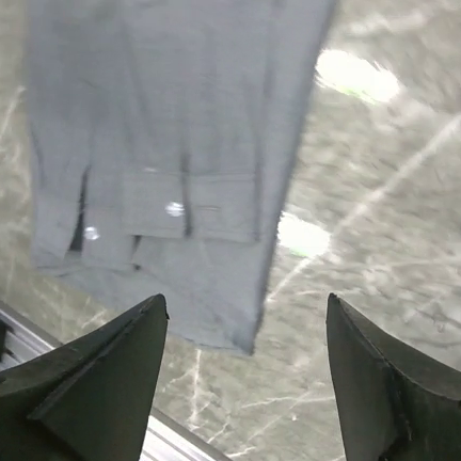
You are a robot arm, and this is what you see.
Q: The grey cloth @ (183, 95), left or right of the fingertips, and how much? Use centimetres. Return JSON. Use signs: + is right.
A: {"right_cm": -5.0}
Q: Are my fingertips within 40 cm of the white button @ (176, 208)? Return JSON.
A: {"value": true}
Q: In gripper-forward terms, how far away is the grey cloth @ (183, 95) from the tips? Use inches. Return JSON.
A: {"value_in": 7.6}
